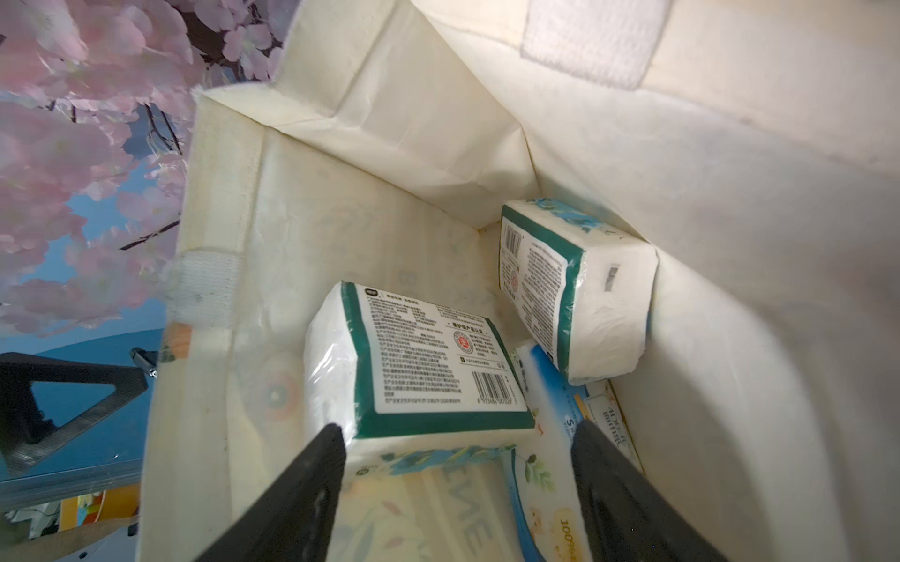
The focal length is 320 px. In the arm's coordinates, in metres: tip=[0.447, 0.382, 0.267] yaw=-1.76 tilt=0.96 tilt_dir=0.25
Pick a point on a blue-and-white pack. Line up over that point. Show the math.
Blue-and-white pack: at (551, 437)
Where the gripper would land: (562, 425)
Gap right in the picture ≈ -0.009 m
Gap up in the picture ≈ -0.008 m
Picture right, in the arm's axes = (cos(yaw), sin(yaw)) = (cos(-1.76), sin(-1.76)) = (-0.188, -0.982)
Picture up, in the arm's axes = (-sin(yaw), cos(yaw)) = (0.982, -0.188)
Move = gap right * picture right + gap up * picture up = -0.009 * (-0.188, -0.982) + (-0.008) * (0.982, -0.188) = (-0.006, 0.010) m
New position = tip + move = (0.447, 0.382) + (-0.006, 0.010) = (0.441, 0.392) m
Distance to move = sqrt((-0.006)^2 + 0.010^2) = 0.012 m
Lined up before the move (within 0.02 m)? 0.012 < 0.02, so yes
